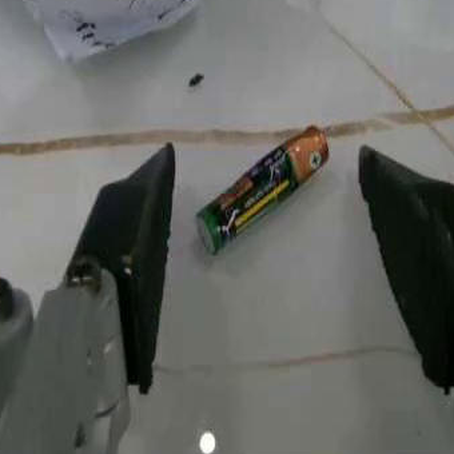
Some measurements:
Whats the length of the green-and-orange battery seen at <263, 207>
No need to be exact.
approx. 5 cm
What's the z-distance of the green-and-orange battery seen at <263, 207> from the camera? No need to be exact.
approx. 13 cm
